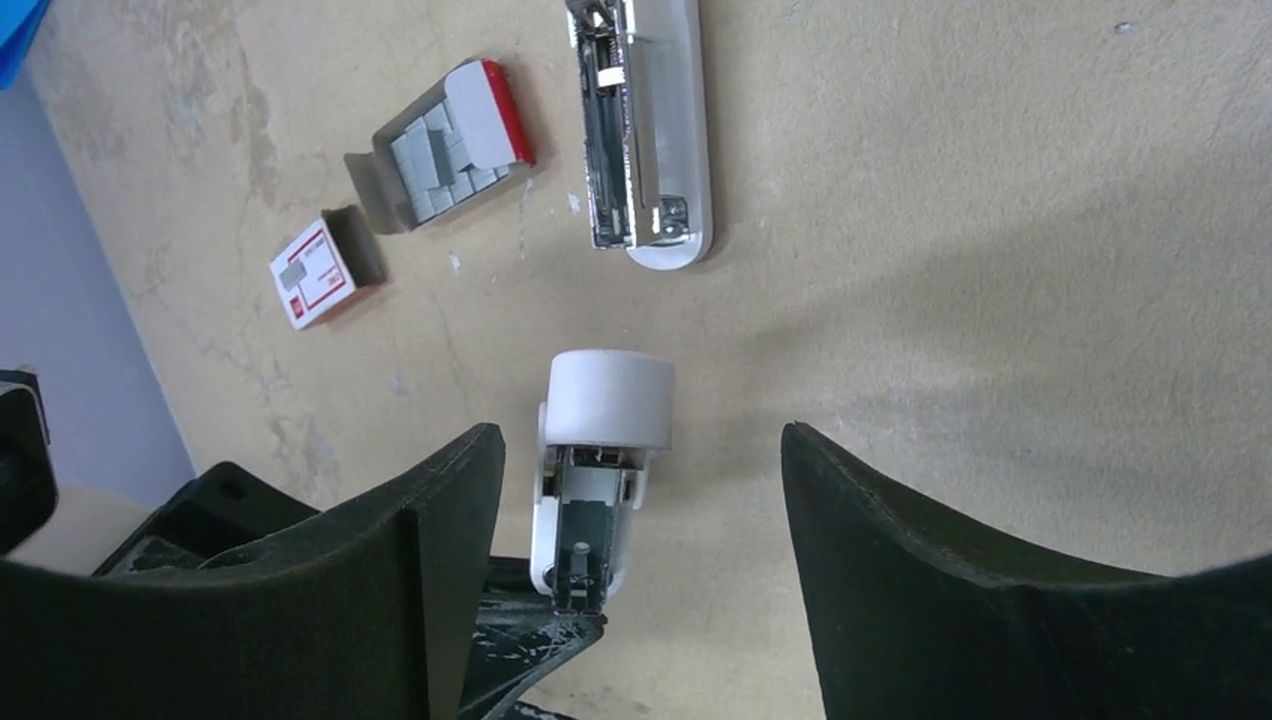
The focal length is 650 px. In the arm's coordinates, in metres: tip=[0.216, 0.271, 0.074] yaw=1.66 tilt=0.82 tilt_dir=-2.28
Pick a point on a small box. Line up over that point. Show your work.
Small box: at (329, 269)
Spot straight below the gripper: (770, 363)
Offset right in the image ≈ -0.209 m
Offset up in the image ≈ 0.010 m
Image right, in the arm's axes = (cos(yaw), sin(yaw)) = (cos(1.66), sin(1.66)) = (-0.089, 0.996)
Image up, in the arm's axes = (-sin(yaw), cos(yaw)) = (-0.996, -0.089)
Move = offset right × image right + offset up × image up = -0.209 × (-0.089, 0.996) + 0.010 × (-0.996, -0.089) = (0.009, -0.209) m
Goal = tip + move = (0.216, 0.271) + (0.009, -0.209) = (0.225, 0.062) m
Distance to move = √(0.009² + (-0.209)²) = 0.209 m
Lined up before the move (within 0.02 m)? 0.209 ≥ 0.02, so no
